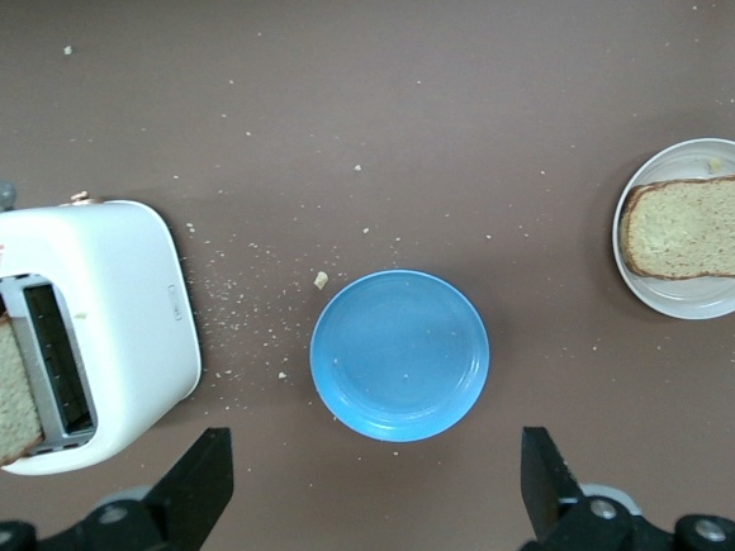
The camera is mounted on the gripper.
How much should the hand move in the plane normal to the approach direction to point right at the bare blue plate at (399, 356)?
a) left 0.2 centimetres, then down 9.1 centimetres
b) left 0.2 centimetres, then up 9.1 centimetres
a
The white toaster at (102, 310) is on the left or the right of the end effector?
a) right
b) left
b
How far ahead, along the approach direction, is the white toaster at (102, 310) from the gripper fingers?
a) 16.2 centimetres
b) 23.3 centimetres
b
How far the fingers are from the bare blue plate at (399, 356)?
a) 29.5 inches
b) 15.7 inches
b
